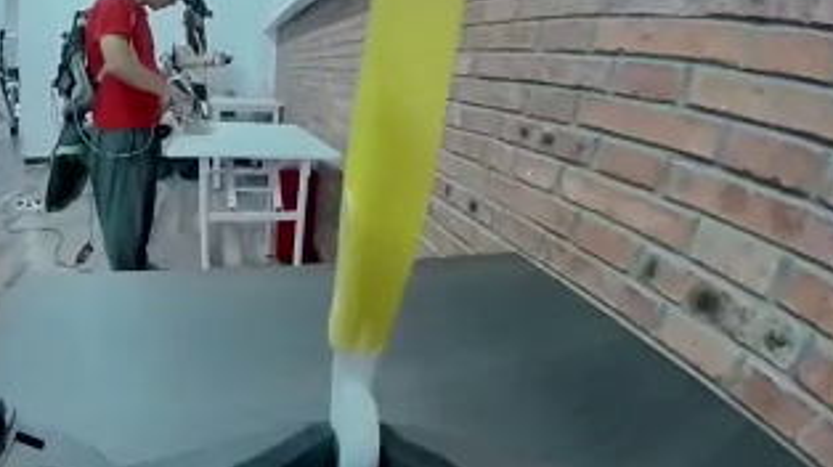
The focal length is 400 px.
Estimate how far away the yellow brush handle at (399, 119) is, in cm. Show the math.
Real span ~ 1.7 cm
Endpoints: (353, 112), (442, 127)
Span in pixels = sqrt((442 - 353)**2 + (127 - 112)**2) = 90 px
Depth = focal length * real span / span in pixels = 400 * 1.7 / 90 = 7.6 cm
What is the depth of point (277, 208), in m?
1.437
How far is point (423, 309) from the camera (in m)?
0.507
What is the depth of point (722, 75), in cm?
36.1
